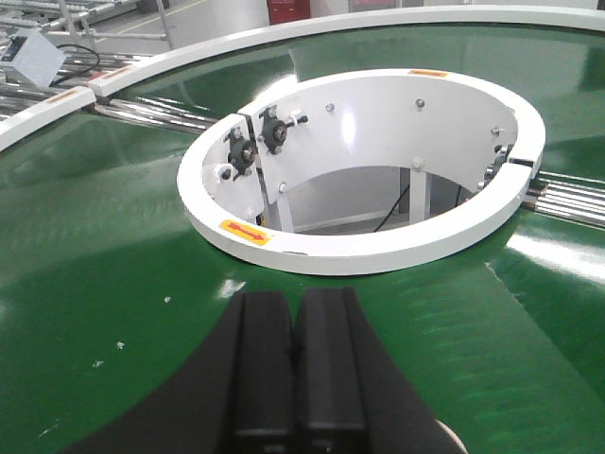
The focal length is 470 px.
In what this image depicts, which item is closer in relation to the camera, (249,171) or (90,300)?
(90,300)

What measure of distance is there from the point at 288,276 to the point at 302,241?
0.048m

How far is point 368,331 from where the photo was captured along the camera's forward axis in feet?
0.350

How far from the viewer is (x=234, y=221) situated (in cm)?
63.9

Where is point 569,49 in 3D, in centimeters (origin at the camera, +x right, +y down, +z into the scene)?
(64.7, -36.5, 110.7)

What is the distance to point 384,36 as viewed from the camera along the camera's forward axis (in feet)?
4.508

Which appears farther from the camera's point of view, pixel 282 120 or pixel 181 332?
pixel 282 120

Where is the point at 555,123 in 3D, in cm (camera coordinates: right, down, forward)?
(46.1, -14.4, 83.2)

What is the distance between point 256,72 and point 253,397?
4.065ft

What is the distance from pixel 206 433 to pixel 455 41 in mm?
1355

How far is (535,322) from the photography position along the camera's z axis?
0.491 m

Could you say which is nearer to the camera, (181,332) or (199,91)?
(181,332)

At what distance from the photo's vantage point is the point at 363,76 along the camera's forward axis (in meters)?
1.030

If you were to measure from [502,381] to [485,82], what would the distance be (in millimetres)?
644

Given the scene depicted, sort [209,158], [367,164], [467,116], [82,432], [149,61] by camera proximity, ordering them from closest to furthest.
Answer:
[82,432], [209,158], [467,116], [367,164], [149,61]

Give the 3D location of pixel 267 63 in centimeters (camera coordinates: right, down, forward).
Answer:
(-7.4, -39.4, 130.6)

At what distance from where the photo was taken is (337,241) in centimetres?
57.9

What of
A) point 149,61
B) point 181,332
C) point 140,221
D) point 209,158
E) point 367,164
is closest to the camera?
point 181,332

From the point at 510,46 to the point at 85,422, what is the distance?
1196 mm

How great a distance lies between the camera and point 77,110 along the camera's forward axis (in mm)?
1185

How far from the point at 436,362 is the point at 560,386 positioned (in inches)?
4.28

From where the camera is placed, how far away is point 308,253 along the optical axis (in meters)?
0.569

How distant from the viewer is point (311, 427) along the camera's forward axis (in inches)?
3.10
